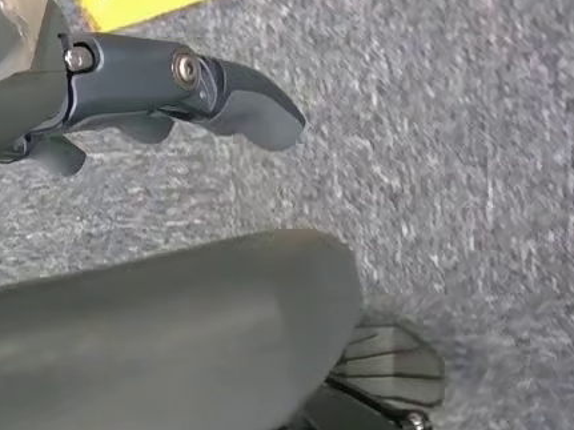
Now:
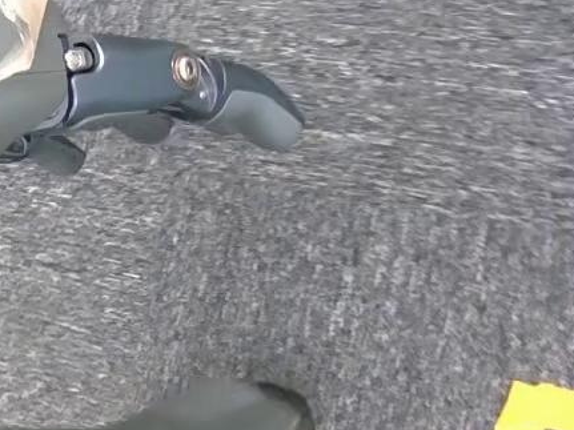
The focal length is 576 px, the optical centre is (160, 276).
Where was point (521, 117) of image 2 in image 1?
out of view
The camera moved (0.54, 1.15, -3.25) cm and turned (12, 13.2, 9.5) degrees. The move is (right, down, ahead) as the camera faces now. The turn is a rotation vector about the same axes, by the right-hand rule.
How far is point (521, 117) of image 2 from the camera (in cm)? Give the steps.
Same point in image 1: out of view, so can't triangulate
Depth by eye ≈ 28.6 cm
